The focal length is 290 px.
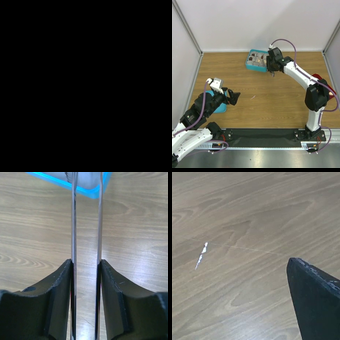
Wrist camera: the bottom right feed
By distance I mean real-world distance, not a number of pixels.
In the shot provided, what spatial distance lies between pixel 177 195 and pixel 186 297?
17.5 cm

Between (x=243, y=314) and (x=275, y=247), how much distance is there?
0.128 m

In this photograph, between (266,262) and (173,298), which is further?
(266,262)

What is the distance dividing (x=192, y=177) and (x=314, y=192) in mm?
238

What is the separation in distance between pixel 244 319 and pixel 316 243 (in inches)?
7.56

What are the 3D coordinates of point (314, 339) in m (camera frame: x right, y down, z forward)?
(0.023, 0.033, 0.122)

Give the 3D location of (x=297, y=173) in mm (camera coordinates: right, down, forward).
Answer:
(80, -164, 575)

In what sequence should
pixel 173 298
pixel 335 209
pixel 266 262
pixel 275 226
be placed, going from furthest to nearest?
pixel 335 209 > pixel 275 226 > pixel 266 262 > pixel 173 298

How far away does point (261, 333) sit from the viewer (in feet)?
1.399

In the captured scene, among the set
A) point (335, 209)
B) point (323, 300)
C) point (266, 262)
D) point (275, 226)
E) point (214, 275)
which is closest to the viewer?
point (323, 300)

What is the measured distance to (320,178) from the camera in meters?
0.590

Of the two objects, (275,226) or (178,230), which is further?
(275,226)

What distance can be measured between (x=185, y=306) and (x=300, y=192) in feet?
1.012

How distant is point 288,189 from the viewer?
0.551 metres

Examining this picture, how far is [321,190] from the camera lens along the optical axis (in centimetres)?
57.8

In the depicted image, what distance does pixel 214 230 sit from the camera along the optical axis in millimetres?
462

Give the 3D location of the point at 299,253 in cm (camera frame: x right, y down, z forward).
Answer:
(7.1, -0.5, 50.2)

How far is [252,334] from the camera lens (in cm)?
42.1

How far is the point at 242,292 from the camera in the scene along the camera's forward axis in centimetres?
44.0

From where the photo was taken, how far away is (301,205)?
54.6cm

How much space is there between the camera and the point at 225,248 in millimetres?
457

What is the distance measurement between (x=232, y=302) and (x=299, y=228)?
185 millimetres

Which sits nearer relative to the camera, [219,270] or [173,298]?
[173,298]
